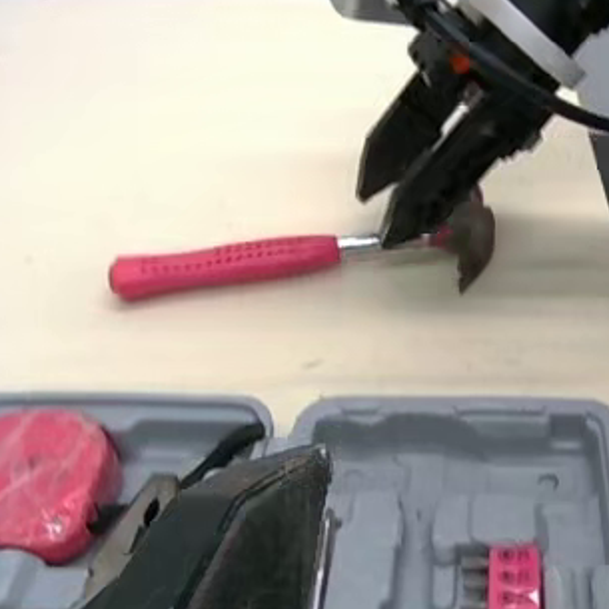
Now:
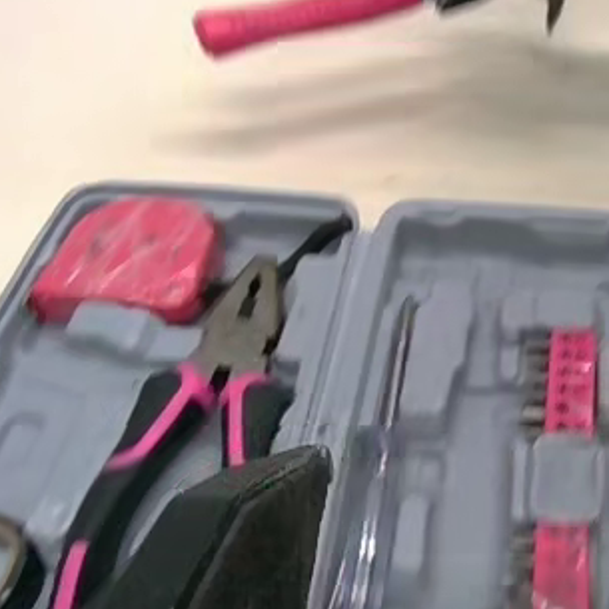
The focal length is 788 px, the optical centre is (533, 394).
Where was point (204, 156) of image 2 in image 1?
[107, 350]
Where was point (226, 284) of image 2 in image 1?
[120, 510]
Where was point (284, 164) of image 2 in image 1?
[194, 355]
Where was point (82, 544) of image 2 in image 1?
out of view
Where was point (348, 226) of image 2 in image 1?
[260, 433]
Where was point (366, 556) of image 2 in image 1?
out of view
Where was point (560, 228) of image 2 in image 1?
[494, 420]
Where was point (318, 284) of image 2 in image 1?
hidden
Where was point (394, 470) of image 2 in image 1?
out of view
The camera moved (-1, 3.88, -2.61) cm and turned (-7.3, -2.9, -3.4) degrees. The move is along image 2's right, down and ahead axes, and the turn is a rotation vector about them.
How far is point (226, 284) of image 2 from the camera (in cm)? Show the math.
In image 1: (120, 510)
Lens distortion: small
Corrected for the turn = (120, 510) rotated by (7.3, 2.9, 3.4) degrees = (170, 385)
Parallax in y = 385 - 284 = 101 px
Pixels from centre = 385 - 394 = -9 px
Depth = (focal length × move down - pixels from centre × move ahead) / parallax = (788 × 3.88 - (-9) × (-2.61)) / 101 = (3057.44 - 23.49) / 101 = 3033.95 / 101 = 30.0 cm
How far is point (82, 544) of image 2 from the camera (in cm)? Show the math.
In image 1: out of view, so can't triangulate
Depth by eye ≈ 22.2 cm
